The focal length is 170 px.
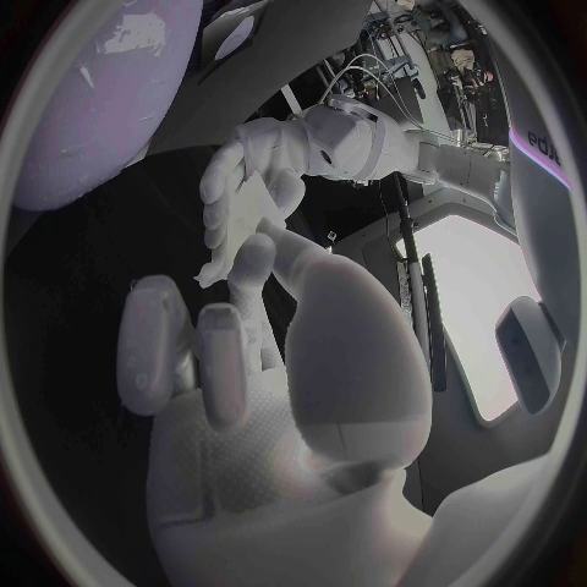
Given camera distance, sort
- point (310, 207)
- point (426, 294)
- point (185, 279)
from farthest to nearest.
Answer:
point (310, 207)
point (185, 279)
point (426, 294)

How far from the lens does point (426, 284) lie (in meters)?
0.446

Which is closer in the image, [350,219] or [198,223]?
[198,223]

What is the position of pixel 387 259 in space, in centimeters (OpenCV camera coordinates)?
(152.9, -41.7, 227.0)

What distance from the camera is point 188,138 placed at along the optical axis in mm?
307

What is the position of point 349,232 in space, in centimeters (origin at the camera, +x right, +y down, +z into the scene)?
(126.7, -101.5, 322.7)

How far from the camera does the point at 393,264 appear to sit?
2.136m

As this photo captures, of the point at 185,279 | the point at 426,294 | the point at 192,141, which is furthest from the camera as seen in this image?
the point at 185,279

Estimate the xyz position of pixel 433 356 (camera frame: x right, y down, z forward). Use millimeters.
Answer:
(451, 158, 379)

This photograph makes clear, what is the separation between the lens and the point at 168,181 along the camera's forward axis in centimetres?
58.0

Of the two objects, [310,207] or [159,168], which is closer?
[159,168]

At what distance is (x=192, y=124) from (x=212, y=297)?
57.7cm

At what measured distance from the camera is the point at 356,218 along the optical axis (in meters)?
3.045

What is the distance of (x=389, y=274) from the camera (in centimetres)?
210.3

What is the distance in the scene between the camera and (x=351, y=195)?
2816mm

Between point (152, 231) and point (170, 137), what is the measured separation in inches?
15.01

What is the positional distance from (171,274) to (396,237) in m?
2.868

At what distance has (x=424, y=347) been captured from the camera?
398 mm

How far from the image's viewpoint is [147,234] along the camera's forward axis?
476 millimetres

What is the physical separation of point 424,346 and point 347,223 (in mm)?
3107

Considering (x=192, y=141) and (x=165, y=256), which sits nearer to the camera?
(x=192, y=141)

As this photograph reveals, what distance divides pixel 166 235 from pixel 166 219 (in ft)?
0.206

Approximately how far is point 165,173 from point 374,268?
103.06 inches
